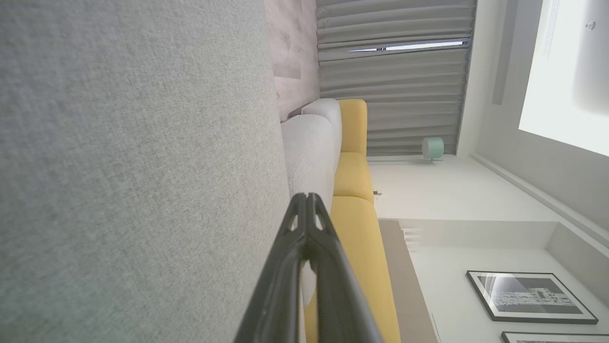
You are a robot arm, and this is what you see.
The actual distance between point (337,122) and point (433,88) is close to 206 cm.
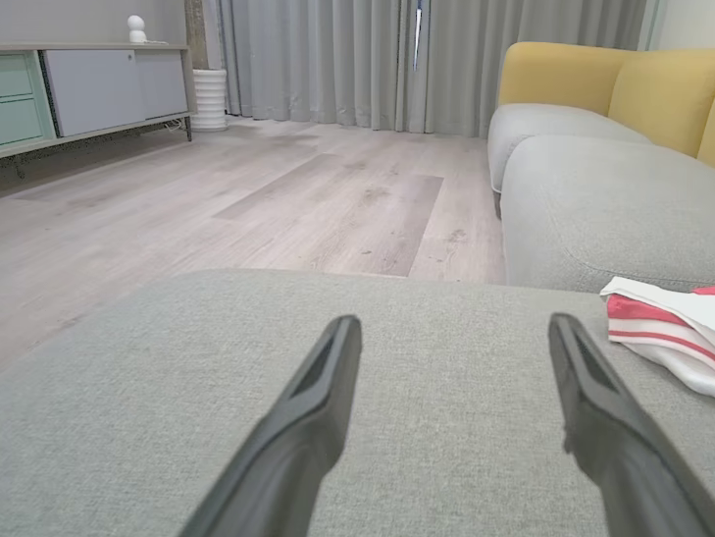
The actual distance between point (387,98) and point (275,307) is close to 344 cm.
